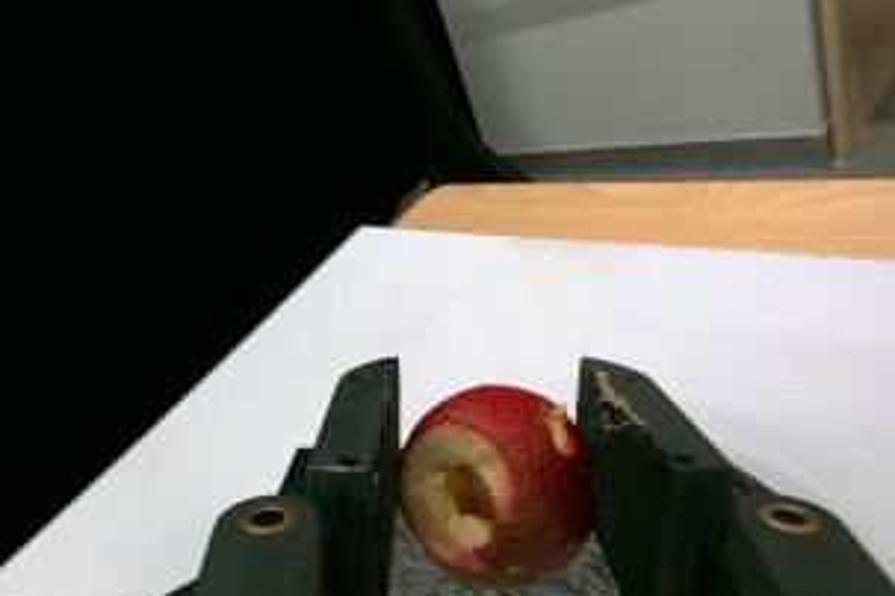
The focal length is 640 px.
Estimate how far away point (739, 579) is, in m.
0.062
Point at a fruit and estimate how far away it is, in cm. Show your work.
Location: (494, 479)
Edges: (494, 385), (494, 585)
Span in pixels = 585 - 385 = 200 px
Actual span ≈ 2.7 cm
Distance = focal length * actual span / span in pixels = 640 * 2.7 / 200 = 8.6 cm
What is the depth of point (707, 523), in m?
0.071
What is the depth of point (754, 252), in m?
0.348
